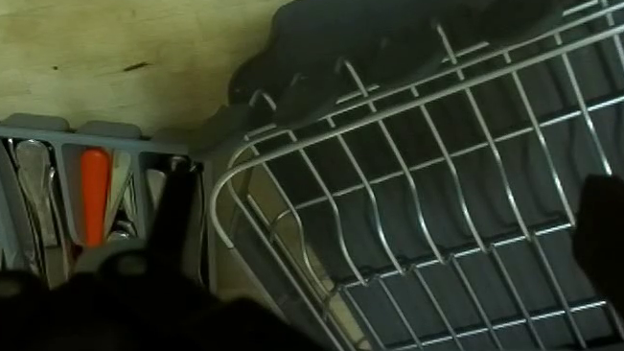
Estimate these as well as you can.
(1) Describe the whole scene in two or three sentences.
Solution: A metal wire rack with a dark grey base sits on a pale wooden surface, filling much of the right side of the view. To its left is a grey compartmented holder with utensils in it, one of which is bright orange. Dark, out-of-focus shapes cover parts of the bottom and right edge of the picture.
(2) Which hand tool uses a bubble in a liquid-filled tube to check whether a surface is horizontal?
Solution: A spirit level
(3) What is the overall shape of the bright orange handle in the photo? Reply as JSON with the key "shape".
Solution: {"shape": "elongated with rounded ends"}
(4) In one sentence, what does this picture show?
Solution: It shows a wire rack beside a grey holder of utensils on a light wooden surface, seen from above.
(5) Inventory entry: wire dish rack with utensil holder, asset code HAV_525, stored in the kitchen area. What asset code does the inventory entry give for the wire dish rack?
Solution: The asset code given for the wire dish rack is HAV_525.
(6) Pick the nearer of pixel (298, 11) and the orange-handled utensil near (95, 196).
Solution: pixel (298, 11)
